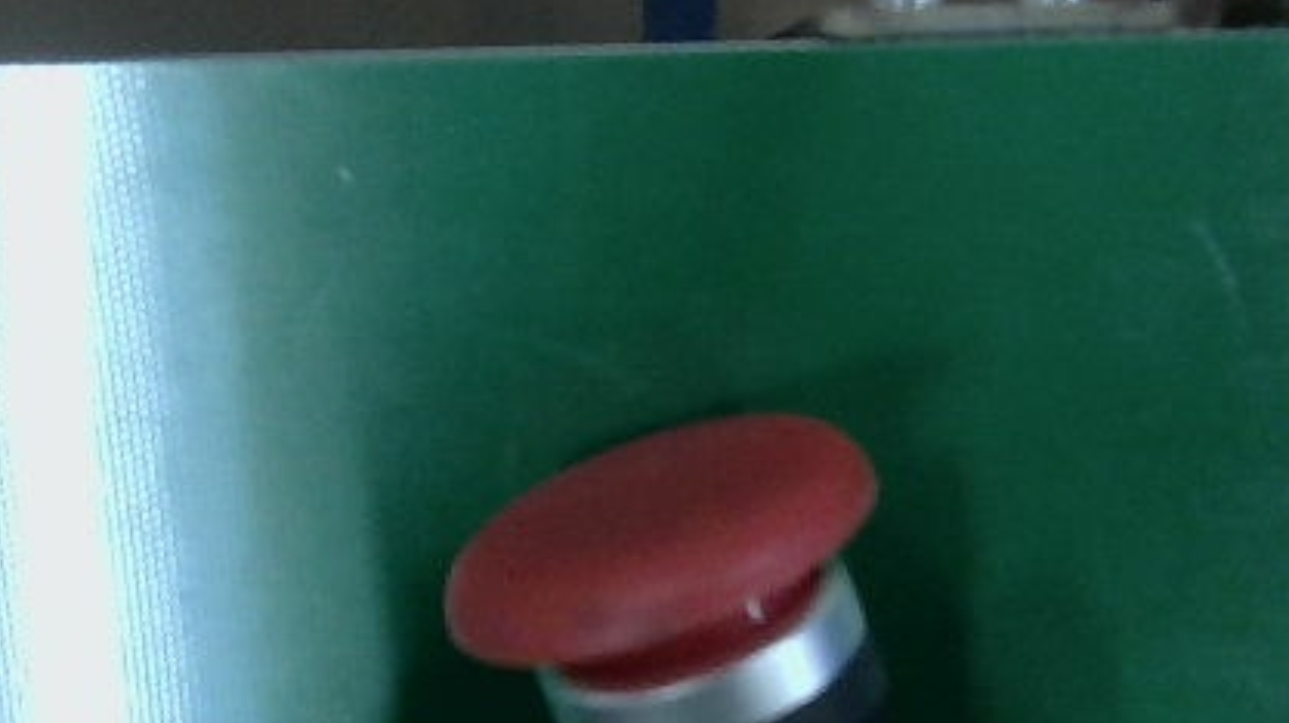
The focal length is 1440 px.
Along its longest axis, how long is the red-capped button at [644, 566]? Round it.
0.04m
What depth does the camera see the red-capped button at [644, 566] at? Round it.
0.13m
